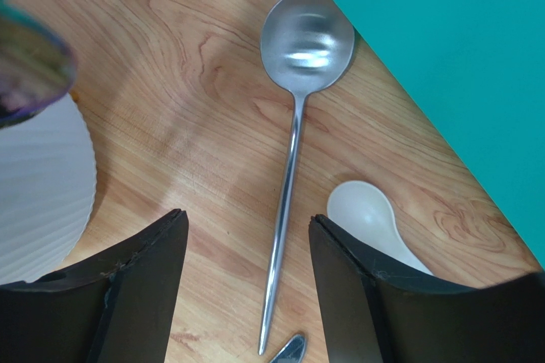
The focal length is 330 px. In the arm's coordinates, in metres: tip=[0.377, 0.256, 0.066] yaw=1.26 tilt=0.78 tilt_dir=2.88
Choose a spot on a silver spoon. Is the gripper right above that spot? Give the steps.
Silver spoon: pixel (286, 204)
Going straight down, the gripper lands at: (253, 200)
Offset right in the image ~ 0.020 m
Offset up in the image ~ -0.002 m
Image right, in the arm's axes = (cos(yaw), sin(yaw)) = (cos(1.26), sin(1.26)) = (0.306, 0.952)
Image up, in the arm's axes = (-sin(yaw), cos(yaw)) = (-0.952, 0.306)
Move = offset right * image right + offset up * image up = 0.020 * (0.306, 0.952) + (-0.002) * (-0.952, 0.306) = (0.008, 0.018) m
New position = tip + move = (0.377, 0.256) + (0.008, 0.018) = (0.385, 0.274) m
Length of the move = sqrt(0.008**2 + 0.018**2) = 0.01970 m
Lined up (within 0.02 m)? 0.01970 < 0.02, so yes
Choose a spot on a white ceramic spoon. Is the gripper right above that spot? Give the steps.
White ceramic spoon: pixel (369, 218)
Going straight down, the gripper lands at: (253, 200)
Offset right in the image ~ 0.066 m
Offset up in the image ~ -0.008 m
Image right, in the arm's axes = (cos(yaw), sin(yaw)) = (cos(1.26), sin(1.26)) = (0.306, 0.952)
Image up, in the arm's axes = (-sin(yaw), cos(yaw)) = (-0.952, 0.306)
Move = offset right * image right + offset up * image up = 0.066 * (0.306, 0.952) + (-0.008) * (-0.952, 0.306) = (0.028, 0.060) m
New position = tip + move = (0.377, 0.256) + (0.028, 0.060) = (0.405, 0.316) m
Length of the move = sqrt(0.028**2 + 0.060**2) = 0.066 m
Lined up (within 0.02 m)? 0.066 >= 0.02, so no
